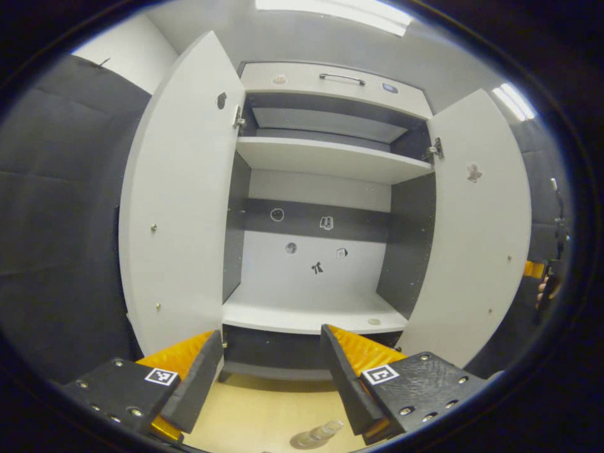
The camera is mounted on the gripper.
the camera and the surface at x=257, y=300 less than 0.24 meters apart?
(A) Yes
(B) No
(B) No
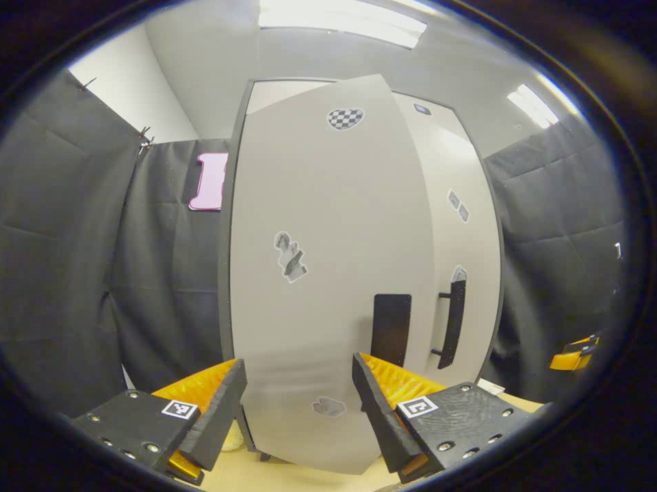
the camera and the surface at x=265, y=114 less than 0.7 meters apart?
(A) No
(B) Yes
(B) Yes
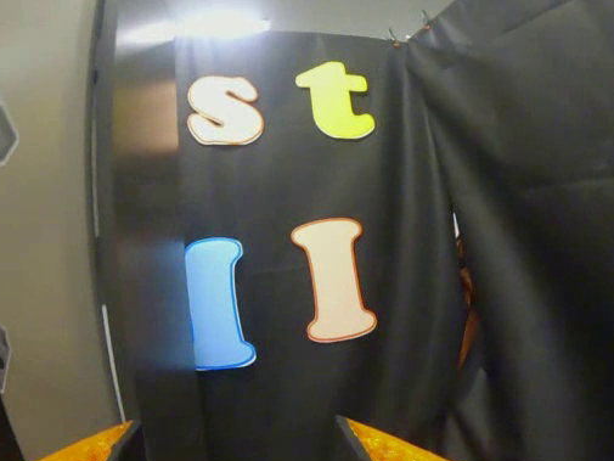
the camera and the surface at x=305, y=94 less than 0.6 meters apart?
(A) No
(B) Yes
(A) No
